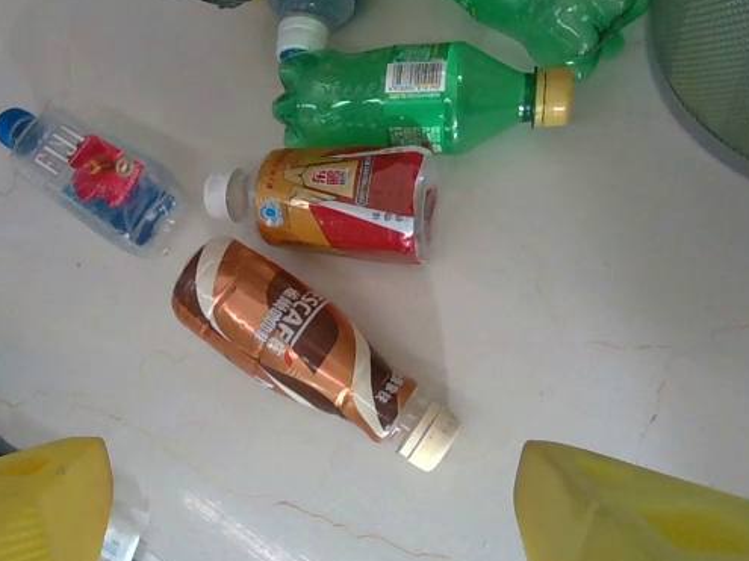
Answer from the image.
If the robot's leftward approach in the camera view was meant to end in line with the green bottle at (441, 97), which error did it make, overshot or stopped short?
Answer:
overshot
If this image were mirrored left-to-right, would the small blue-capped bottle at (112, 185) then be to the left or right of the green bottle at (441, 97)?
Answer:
right
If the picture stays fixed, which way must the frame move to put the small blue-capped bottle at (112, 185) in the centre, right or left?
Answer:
left
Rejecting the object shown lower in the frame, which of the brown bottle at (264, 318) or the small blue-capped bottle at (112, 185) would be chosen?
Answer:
the small blue-capped bottle
